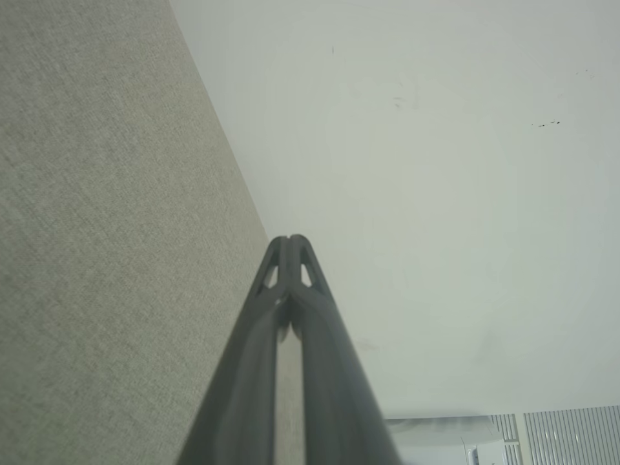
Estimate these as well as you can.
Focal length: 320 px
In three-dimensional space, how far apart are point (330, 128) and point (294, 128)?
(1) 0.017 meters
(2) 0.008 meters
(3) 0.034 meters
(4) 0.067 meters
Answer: 4
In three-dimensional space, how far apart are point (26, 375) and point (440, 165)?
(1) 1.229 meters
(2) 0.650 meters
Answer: 2
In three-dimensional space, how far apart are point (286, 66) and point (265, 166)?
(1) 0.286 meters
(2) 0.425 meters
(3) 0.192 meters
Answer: 3
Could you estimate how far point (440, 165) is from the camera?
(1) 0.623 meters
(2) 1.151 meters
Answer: 1
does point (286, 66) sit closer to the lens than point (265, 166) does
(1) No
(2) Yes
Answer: 2
